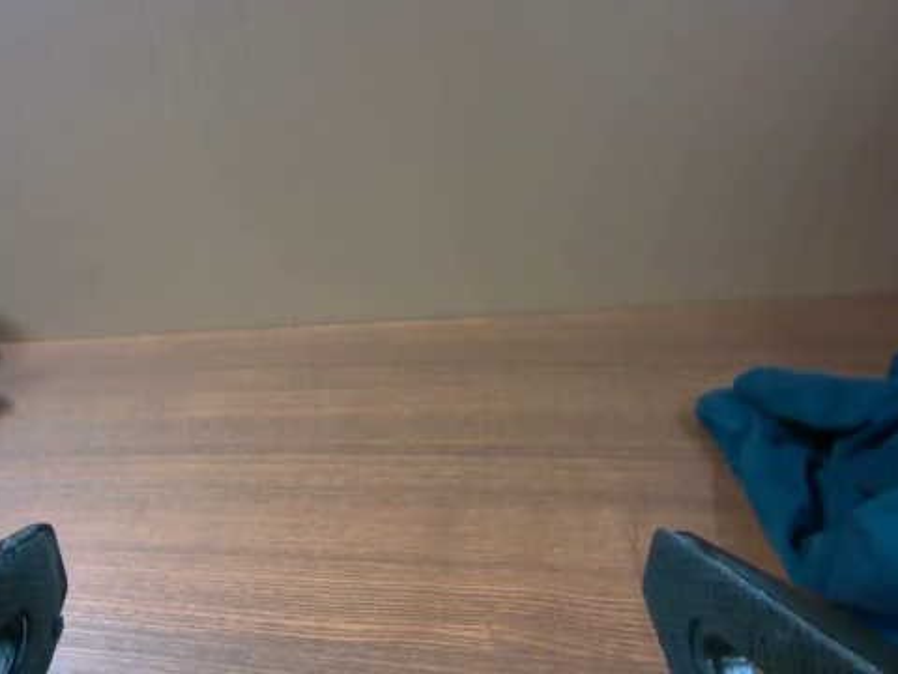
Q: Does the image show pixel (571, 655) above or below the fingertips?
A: Below.
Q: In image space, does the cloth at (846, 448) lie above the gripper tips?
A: Yes.
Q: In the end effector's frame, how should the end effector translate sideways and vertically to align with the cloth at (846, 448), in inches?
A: Right 9.6 inches and down 4.3 inches.
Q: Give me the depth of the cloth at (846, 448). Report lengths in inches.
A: 12.2 inches.
